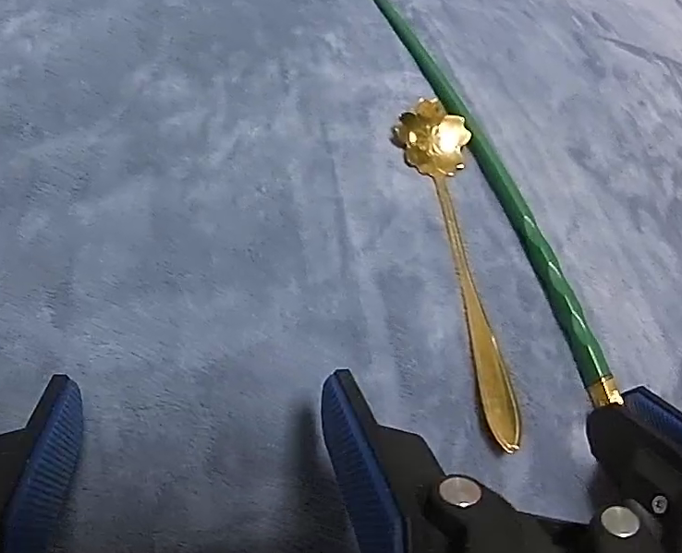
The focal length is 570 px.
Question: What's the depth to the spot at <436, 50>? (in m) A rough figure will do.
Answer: approximately 0.23 metres

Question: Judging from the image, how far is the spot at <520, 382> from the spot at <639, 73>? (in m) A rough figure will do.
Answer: approximately 0.21 metres

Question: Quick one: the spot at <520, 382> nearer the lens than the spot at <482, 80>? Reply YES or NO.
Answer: YES

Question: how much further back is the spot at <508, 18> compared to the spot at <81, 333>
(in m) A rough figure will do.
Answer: approximately 0.13 metres

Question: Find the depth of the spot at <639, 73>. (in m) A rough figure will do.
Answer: approximately 0.27 metres

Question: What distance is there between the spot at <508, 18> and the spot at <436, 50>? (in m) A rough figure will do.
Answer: approximately 0.06 metres

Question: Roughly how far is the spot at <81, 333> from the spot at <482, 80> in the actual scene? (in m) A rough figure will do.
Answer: approximately 0.19 metres

